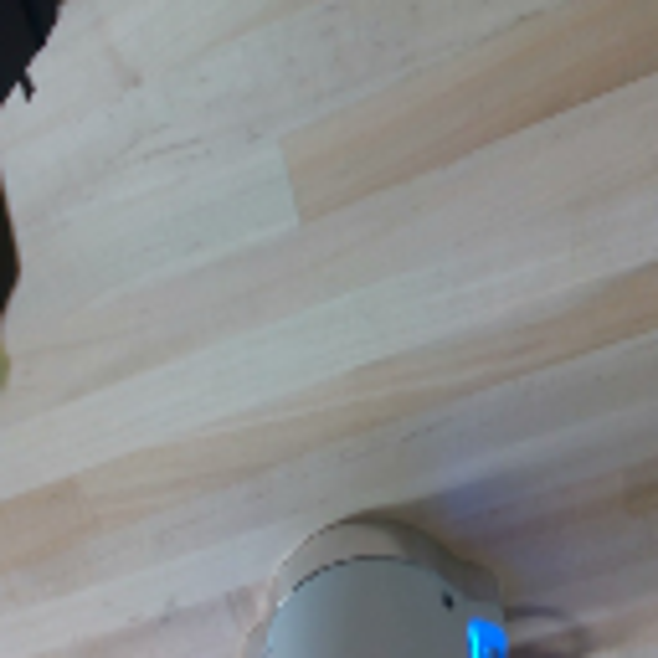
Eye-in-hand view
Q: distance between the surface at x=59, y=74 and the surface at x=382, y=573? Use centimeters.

25.4 centimeters

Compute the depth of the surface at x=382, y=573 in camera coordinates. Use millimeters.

366 millimeters

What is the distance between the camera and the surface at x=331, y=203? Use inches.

11.4 inches

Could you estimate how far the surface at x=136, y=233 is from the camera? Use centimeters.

29.8 centimeters

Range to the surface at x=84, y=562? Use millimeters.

397 millimeters

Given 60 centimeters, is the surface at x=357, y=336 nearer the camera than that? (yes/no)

Yes

